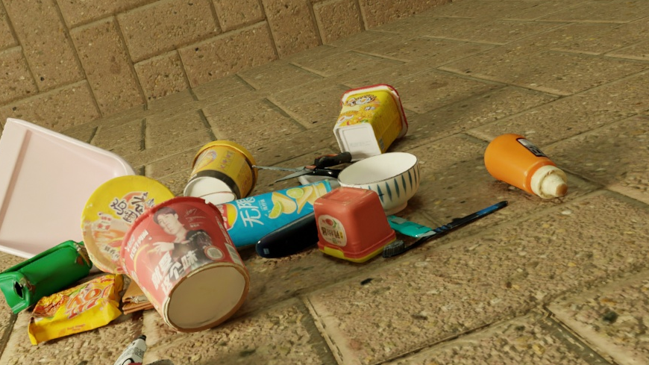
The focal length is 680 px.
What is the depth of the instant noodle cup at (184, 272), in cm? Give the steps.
Edges: (155, 205), (212, 327)
Actual span across the view ≈ 15.9 cm
Span in pixels = √((212 − 155)² + (327 − 205)²) = 135 px
Depth = focal length × actual span / span in pixels = 680 × 15.9 / 135 = 80.1 cm
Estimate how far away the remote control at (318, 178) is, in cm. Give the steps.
Edges: (296, 179), (337, 175)
Actual span across the view ≈ 7.0 cm
Span in pixels = √((337 − 296)² + (179 − 175)²) = 41 px
Depth = focal length × actual span / span in pixels = 680 × 7.0 / 41 = 116.1 cm
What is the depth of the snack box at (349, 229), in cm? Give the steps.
Edges: (317, 233), (395, 233)
Actual span across the view ≈ 10.0 cm
Span in pixels = 395 − 317 = 78 px
Depth = focal length × actual span / span in pixels = 680 × 10.0 / 78 = 87.2 cm
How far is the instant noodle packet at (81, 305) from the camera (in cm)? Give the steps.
Edges: (28, 325), (120, 294)
Actual span across the view ≈ 13.3 cm
Span in pixels = √((120 − 28)² + (325 − 294)²) = 97 px
Depth = focal length × actual span / span in pixels = 680 × 13.3 / 97 = 93.2 cm
